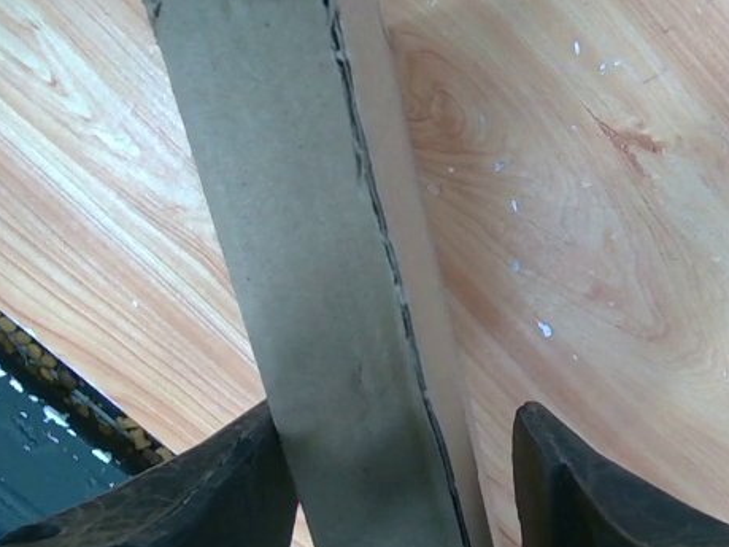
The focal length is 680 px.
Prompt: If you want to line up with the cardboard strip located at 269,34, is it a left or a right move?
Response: Left.

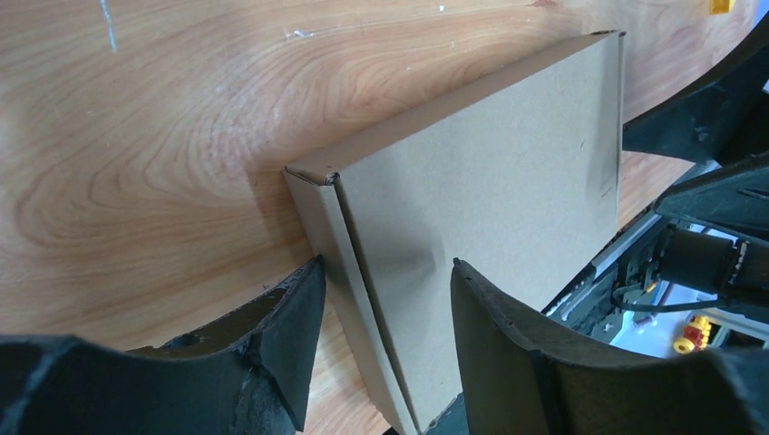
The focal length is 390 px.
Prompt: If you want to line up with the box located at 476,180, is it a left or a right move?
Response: Right.

